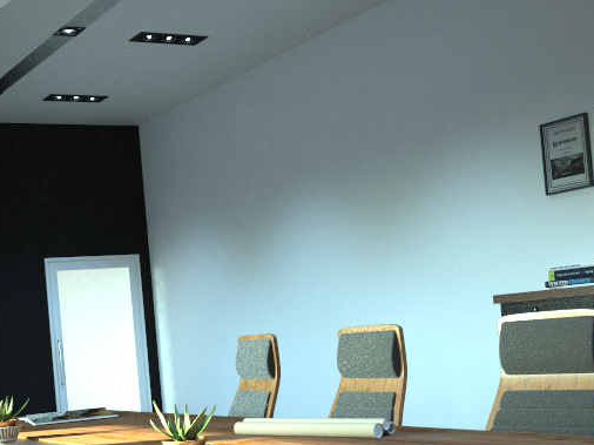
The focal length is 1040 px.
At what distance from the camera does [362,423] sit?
309 centimetres

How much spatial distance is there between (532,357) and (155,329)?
9117 millimetres

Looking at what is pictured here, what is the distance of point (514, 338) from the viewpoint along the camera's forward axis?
3.64 m

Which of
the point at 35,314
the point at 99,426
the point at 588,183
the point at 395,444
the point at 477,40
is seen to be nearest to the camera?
the point at 395,444

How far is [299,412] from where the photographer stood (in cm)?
986

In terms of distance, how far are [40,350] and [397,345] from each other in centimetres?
817

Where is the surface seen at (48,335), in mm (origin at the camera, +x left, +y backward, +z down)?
(2810, -11533, 1268)

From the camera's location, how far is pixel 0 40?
858 cm

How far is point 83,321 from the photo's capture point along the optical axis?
38.8 feet

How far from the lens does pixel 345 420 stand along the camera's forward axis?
125 inches

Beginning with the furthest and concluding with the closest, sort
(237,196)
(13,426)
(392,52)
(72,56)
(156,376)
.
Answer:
(156,376) > (237,196) > (72,56) > (392,52) > (13,426)

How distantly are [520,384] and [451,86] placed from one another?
15.8ft

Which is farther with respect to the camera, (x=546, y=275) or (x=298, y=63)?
(x=298, y=63)

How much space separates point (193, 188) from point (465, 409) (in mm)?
4579

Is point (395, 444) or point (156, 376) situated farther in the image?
point (156, 376)

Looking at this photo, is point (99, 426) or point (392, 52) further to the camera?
point (392, 52)

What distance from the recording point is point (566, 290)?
20.6 ft

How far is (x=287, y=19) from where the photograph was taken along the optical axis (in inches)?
353

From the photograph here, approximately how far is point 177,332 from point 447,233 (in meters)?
4.59

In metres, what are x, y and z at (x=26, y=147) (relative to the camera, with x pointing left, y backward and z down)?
(3.07, -11.71, -0.86)

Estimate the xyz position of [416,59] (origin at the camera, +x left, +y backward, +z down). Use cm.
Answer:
(-92, -847, -127)

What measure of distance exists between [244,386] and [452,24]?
4.16 meters

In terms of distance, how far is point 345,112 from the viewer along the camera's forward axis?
9224 mm
